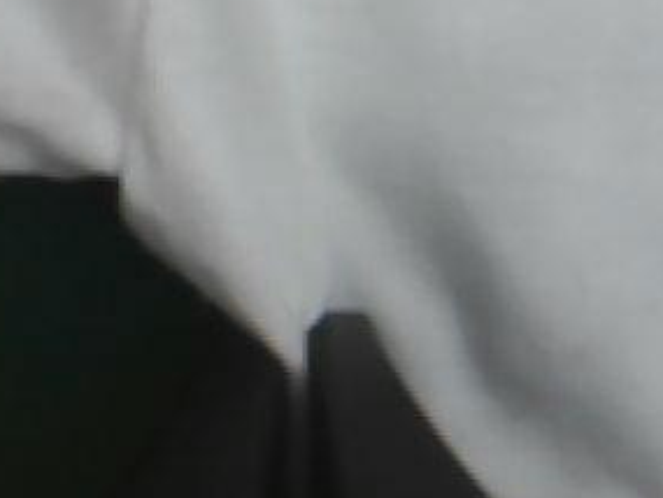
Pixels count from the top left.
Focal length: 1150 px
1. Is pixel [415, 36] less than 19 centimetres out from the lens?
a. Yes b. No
a
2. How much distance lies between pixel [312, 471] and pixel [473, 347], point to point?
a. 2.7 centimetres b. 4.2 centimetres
a
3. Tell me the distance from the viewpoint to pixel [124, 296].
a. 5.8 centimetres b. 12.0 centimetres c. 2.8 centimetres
b
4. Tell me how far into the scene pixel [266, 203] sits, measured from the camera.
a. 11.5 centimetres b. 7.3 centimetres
a
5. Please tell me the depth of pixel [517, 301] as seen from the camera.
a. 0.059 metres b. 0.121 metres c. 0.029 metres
b
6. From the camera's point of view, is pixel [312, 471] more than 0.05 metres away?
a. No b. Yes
b
